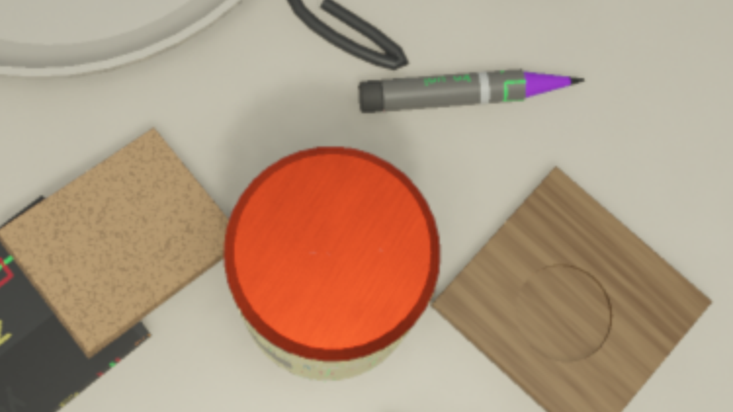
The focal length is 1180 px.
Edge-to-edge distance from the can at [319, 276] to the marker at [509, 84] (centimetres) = 4
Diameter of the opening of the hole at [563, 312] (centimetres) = 4
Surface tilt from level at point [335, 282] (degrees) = 0
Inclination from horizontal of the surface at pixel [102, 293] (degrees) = 12
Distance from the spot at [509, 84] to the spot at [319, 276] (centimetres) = 16
